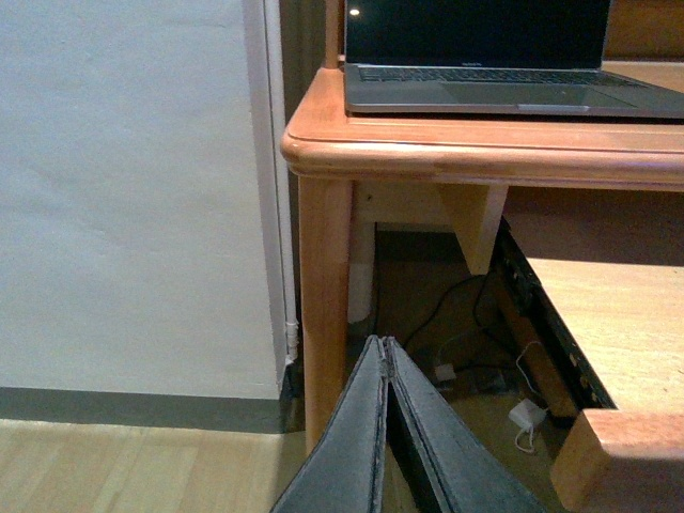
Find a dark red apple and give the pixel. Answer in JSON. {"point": null}
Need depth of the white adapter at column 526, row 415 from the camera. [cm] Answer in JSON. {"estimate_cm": 96.3}
